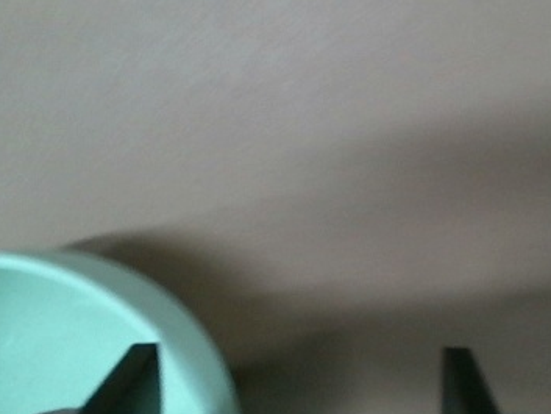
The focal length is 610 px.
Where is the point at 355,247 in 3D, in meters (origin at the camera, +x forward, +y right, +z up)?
(0.204, 0.027, -0.013)

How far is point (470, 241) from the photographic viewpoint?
7.64 inches

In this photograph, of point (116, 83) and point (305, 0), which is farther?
point (116, 83)

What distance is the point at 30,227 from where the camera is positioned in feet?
0.77

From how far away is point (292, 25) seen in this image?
0.642 feet

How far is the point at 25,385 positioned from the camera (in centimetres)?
23.4

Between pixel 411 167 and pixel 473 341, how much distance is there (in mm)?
62

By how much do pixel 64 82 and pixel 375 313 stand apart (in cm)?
13.6

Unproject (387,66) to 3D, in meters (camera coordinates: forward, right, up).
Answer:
(0.190, 0.036, 0.045)

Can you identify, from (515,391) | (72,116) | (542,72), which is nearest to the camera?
(542,72)

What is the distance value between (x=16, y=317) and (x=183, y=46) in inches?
4.41

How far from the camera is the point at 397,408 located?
211 mm

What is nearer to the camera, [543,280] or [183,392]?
[543,280]

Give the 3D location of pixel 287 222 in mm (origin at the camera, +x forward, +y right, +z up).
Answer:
(208, 5, -5)

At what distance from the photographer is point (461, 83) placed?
0.608 ft

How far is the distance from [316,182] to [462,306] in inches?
2.52

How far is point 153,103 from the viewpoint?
0.700ft

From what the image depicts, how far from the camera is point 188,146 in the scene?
0.21 m

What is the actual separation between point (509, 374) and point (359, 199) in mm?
77

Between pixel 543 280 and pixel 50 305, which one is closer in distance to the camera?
pixel 543 280

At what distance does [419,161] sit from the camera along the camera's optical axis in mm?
193

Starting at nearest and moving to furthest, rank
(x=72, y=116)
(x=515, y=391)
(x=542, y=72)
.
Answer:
(x=542, y=72) < (x=515, y=391) < (x=72, y=116)
